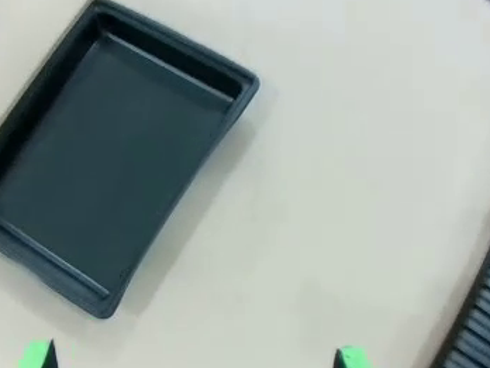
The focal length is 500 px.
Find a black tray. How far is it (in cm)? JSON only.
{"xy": [72, 188], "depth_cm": 34.9}
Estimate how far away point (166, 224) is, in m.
0.34
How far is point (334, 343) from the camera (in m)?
0.32
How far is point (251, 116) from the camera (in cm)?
35.4
